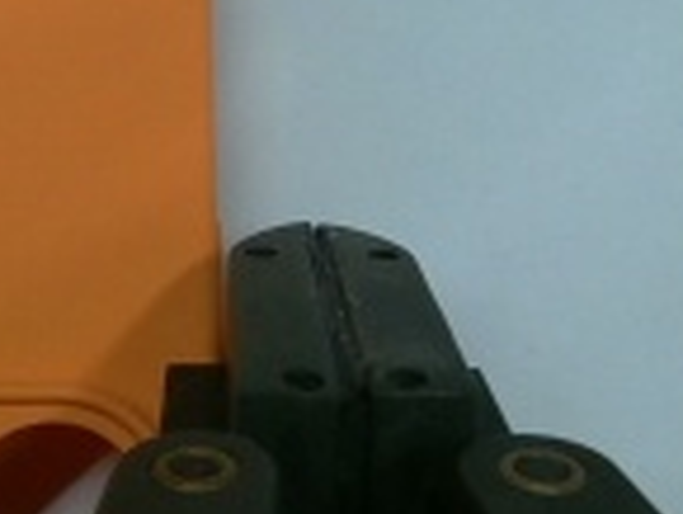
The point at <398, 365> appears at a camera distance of 7.6 cm.
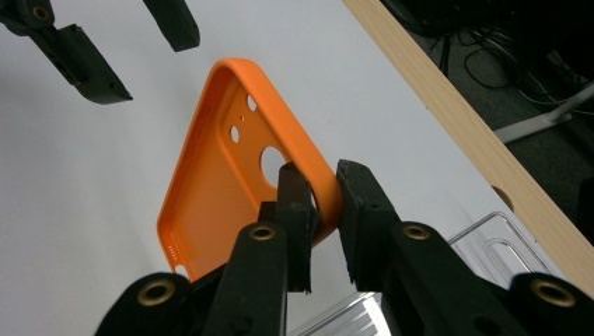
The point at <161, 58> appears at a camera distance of 36.9 cm.
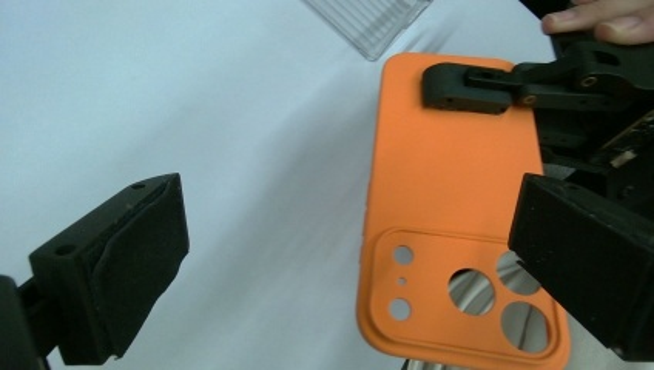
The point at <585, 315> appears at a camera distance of 7.2 cm.
